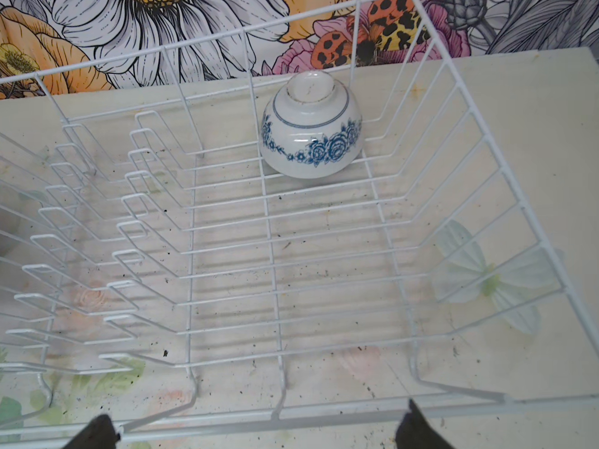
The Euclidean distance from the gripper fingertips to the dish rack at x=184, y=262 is 25.4 cm.
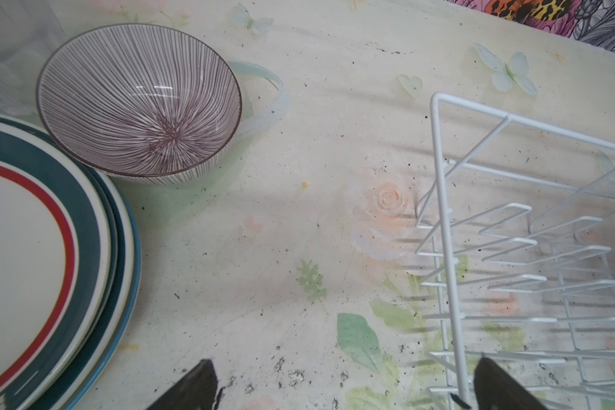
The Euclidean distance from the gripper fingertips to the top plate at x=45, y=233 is 19.9 cm.
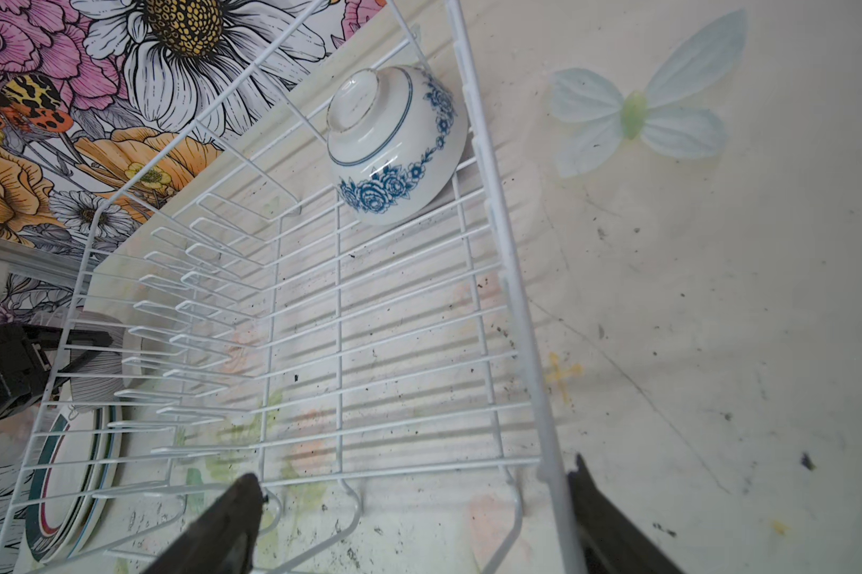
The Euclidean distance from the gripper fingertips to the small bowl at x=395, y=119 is 20.0 cm.
